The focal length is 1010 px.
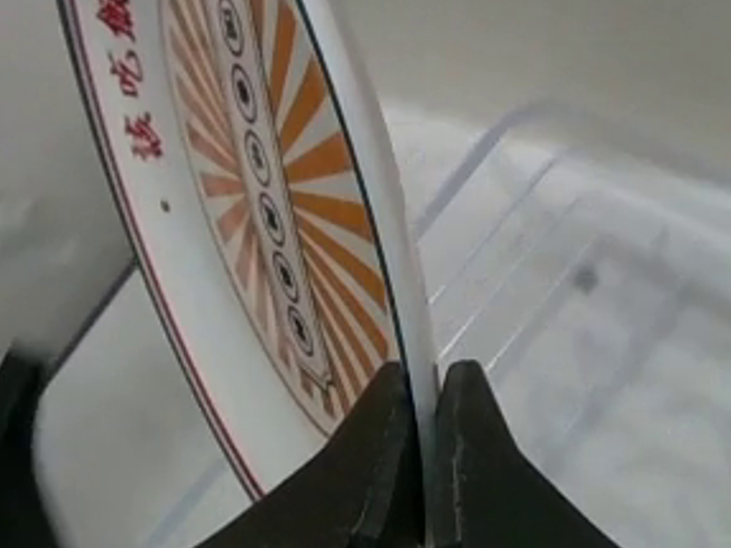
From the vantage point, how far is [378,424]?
0.379 feet

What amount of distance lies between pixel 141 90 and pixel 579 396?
0.325 m

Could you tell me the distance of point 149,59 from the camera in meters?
0.243

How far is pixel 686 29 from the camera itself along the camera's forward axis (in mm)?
459

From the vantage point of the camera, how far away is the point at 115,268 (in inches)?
33.93

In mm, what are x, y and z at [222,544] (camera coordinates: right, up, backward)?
(-12, -22, -85)

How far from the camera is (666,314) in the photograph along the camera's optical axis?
507 mm

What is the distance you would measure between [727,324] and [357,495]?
0.431 meters

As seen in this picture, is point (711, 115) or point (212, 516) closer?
point (711, 115)

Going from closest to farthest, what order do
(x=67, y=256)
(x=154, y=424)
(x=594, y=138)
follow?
(x=594, y=138) < (x=154, y=424) < (x=67, y=256)

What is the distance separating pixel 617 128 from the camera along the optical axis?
579mm

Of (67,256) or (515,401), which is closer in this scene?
(515,401)

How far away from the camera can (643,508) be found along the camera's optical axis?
1.511 ft

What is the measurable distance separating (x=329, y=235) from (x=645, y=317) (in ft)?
1.181

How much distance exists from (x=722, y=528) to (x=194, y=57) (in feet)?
1.087

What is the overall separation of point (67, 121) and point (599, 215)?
1.445 ft

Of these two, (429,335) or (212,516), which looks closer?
(429,335)

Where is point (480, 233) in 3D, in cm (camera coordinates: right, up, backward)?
(7.0, 2.5, -60.5)

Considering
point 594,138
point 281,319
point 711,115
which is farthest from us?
point 594,138

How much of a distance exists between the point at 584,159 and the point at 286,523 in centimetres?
52.9

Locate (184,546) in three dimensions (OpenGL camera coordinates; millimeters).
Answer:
(-103, -158, -600)

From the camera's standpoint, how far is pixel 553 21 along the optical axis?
531 mm

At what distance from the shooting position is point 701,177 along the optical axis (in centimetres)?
53.9
